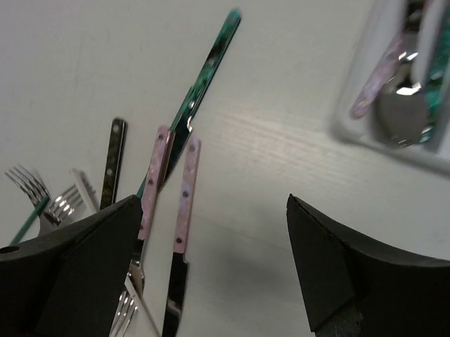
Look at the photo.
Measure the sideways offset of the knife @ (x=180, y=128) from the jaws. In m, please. left 0.040
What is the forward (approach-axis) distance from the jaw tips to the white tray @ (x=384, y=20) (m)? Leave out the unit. 0.181
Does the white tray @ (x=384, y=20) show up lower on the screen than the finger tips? no
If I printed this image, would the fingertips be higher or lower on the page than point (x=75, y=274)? higher
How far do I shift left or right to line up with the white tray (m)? right 0.149
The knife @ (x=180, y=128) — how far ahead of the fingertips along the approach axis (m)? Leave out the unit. 0.130
